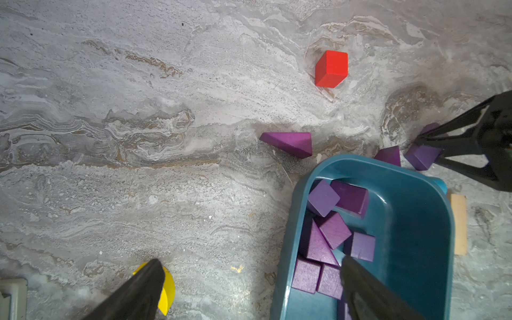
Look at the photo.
Q: Turn the image upside down: which of the small purple brick at (322, 198) or the red cube at (331, 69) would now appear higher?
A: the small purple brick
Q: If the gripper swept sideways toward the red cube at (331, 69), which of its sides, right or left, would the gripper reach last, as seen from the camera?
A: right
Q: If the image is revealed gradually from the bottom up, which of the small purple brick at (322, 198) or the red cube at (331, 69) appears first?
A: the small purple brick
Q: In the camera image, which side of the red cube at (331, 69), right or left, is the one farther from the gripper?
A: right
